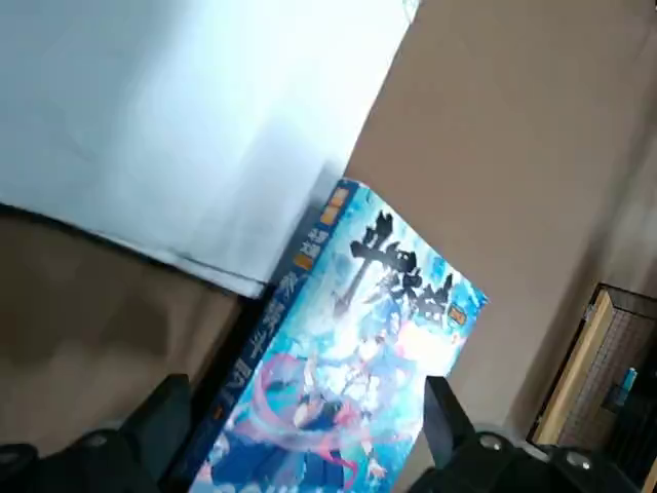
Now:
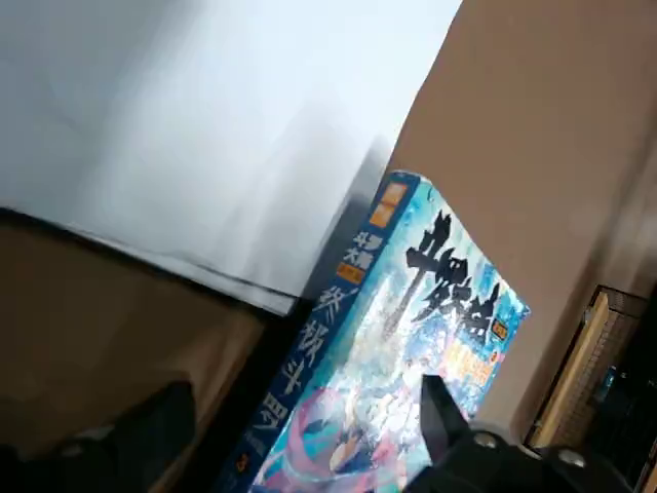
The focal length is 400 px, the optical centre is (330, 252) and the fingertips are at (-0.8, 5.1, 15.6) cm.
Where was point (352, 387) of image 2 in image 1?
[309, 356]
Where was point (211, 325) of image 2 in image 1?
[195, 304]
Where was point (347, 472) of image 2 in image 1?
[311, 430]
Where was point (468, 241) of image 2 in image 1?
[414, 237]
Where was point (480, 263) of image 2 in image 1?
[429, 256]
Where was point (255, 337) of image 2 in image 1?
[234, 316]
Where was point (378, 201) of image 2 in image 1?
[327, 203]
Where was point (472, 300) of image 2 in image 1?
[424, 287]
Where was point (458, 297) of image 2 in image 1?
[409, 284]
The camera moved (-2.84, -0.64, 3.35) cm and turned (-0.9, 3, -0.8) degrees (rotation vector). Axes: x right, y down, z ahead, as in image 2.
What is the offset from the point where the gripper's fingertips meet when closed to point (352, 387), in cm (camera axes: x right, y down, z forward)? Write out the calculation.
Match in image 1: (309, 356)
Lens distortion: small
With the camera's turn undone = (309, 356) rotated by (0.9, -3, 0.8) degrees = (287, 349)
Parallax in x = 287 - 352 = -65 px
Pixels from centre = 287 - 330 = -43 px
Depth = (focal length × move right - pixels from centre × move ahead) / parallax = (400 × (-2.84) - (-43) × 3.35) / (-65) = (-1136 - (-144.05)) / (-65) = -991.95 / (-65) = 15.3 cm
Right of the camera = (x - centre x) × depth / focal length = (352 - 330) × 15.3 / 400 = 0.8 cm
Down from the camera = (y - centre y) × depth / focal length = (387 - 252) × 15.3 / 400 = 5.2 cm
From the fingertips = (right, down, depth) - fingertips = (0.8, 5.2, 15.3) - (-0.8, 5.1, 15.6) = (1.6, 0.1, -0.3) cm
Between the fingers? yes
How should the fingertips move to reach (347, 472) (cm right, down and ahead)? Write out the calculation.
Match in image 1: (311, 430)
Lens distortion: small
With the camera's turn undone = (311, 430) rotated by (0.9, -3, 0.8) degrees = (288, 423)
Parallax in x = 288 - 347 = -59 px
Pixels from centre = 288 - 330 = -42 px
Depth = (focal length × move right - pixels from centre × move ahead) / parallax = (400 × (-2.84) - (-42) × 3.35) / (-59) = (-1136 - (-140.7)) / (-59) = -995.3 / (-59) = 16.9 cm
Right of the camera = (x - centre x) × depth / focal length = (347 - 330) × 16.9 / 400 = 0.7 cm
Down from the camera = (y - centre y) × depth / focal length = (472 - 252) × 16.9 / 400 = 9.3 cm
From the fingertips = (right, down, depth) - fingertips = (0.7, 9.3, 16.9) - (-0.8, 5.1, 15.6) = (1.5, 4.2, 1.3) cm
Between the fingers? no
